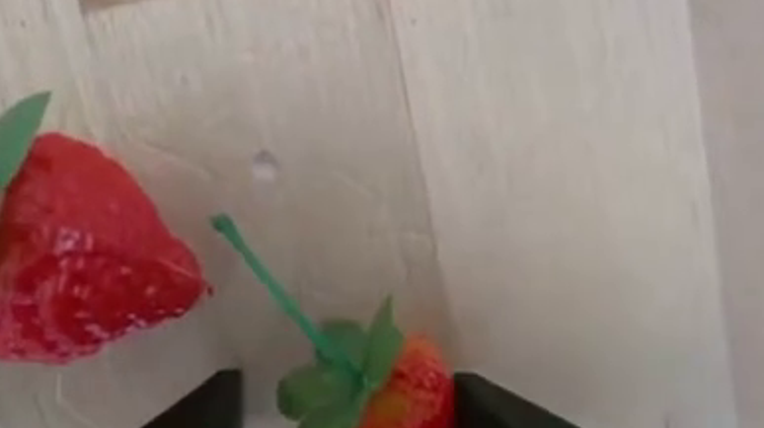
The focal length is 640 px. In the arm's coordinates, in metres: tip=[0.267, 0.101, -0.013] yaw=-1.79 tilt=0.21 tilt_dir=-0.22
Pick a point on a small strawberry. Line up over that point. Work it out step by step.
Small strawberry: pixel (380, 415)
Spot straight below the gripper: (354, 402)
Gap right in the image ≈ 0.004 m
Gap up in the image ≈ 0.002 m
Image right, in the arm's axes = (cos(yaw), sin(yaw)) = (cos(-1.79), sin(-1.79)) = (-0.217, -0.976)
Image up, in the arm's axes = (-sin(yaw), cos(yaw)) = (0.976, -0.217)
Move = gap right × image right + gap up × image up = 0.004 × (-0.217, -0.976) + 0.002 × (0.976, -0.217) = (0.001, -0.004) m
Goal = tip + move = (0.267, 0.101) + (0.001, -0.004) = (0.268, 0.097) m
Distance to move = √(0.001² + (-0.004)²) = 0.004 m
Lined up already (within 0.02 m)? 0.004 < 0.02, so yes
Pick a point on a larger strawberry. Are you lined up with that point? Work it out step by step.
Larger strawberry: pixel (72, 247)
Spot straight below the gripper: (354, 402)
Gap right in the image ≈ -0.037 m
Gap up in the image ≈ 0.028 m
Image right, in the arm's axes = (cos(yaw), sin(yaw)) = (cos(-1.79), sin(-1.79)) = (-0.217, -0.976)
Image up, in the arm's axes = (-sin(yaw), cos(yaw)) = (0.976, -0.217)
Move = gap right × image right + gap up × image up = -0.037 × (-0.217, -0.976) + 0.028 × (0.976, -0.217) = (0.035, 0.030) m
Goal = tip + move = (0.267, 0.101) + (0.035, 0.030) = (0.302, 0.131) m
Distance to move = √(0.035² + 0.030²) = 0.046 m
Lined up (within 0.02 m)? 0.046 ≥ 0.02, so no
